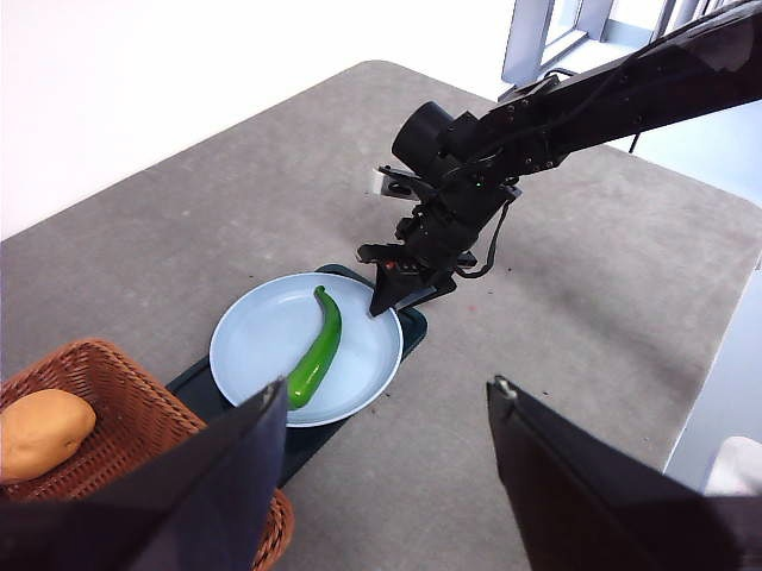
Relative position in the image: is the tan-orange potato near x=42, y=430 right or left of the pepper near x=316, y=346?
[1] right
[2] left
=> [2] left
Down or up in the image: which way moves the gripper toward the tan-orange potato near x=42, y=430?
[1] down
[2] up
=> [1] down
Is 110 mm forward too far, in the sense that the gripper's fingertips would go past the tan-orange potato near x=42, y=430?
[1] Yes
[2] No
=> [2] No
